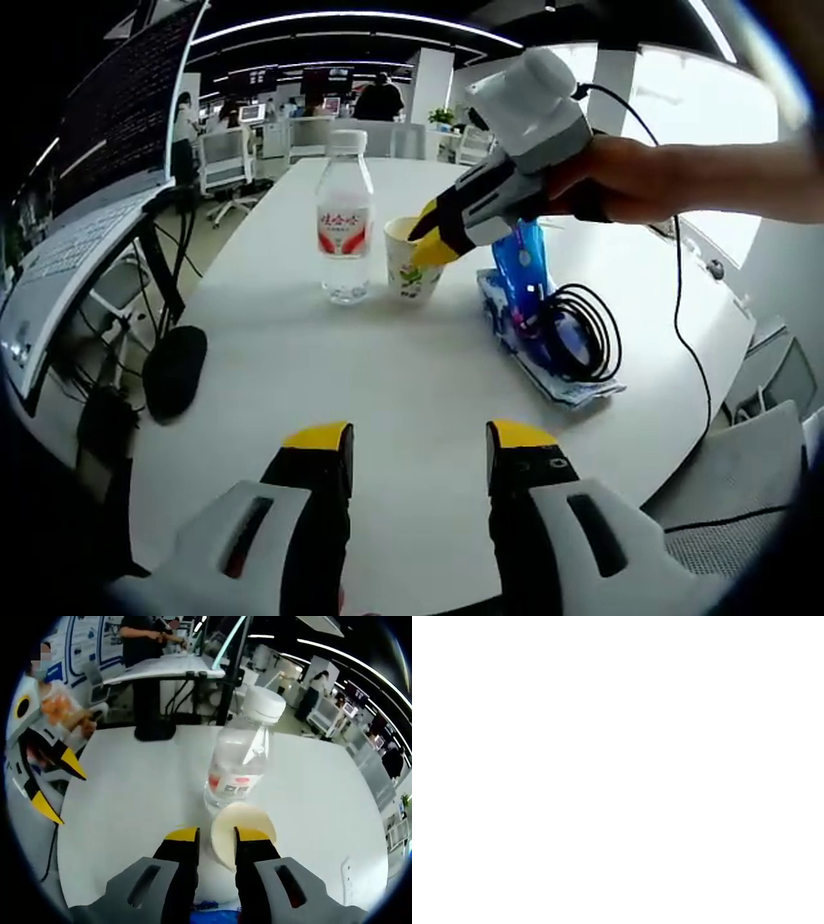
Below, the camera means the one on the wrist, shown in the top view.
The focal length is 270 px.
Out of the bottle at <344, 217> and the blue packet at <525, 263>, closest to the camera is the bottle.
Pixel <457, 86> appears at a camera distance of 444.4 cm.
Measured in 3D, the distance from the bottle at <344, 217> to the white table at <387, 373> is 13.9 cm.
The image puts the white table at <387, 373> at a depth of 22.7 cm.
